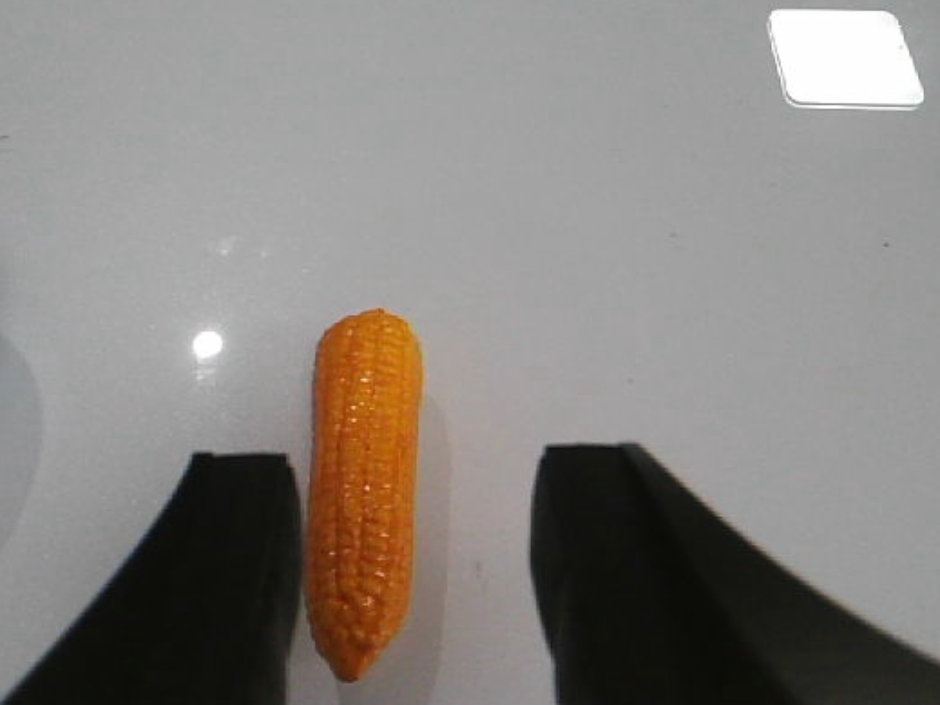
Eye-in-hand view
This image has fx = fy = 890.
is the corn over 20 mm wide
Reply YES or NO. YES.
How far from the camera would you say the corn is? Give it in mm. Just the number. 343
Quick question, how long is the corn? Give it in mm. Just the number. 136
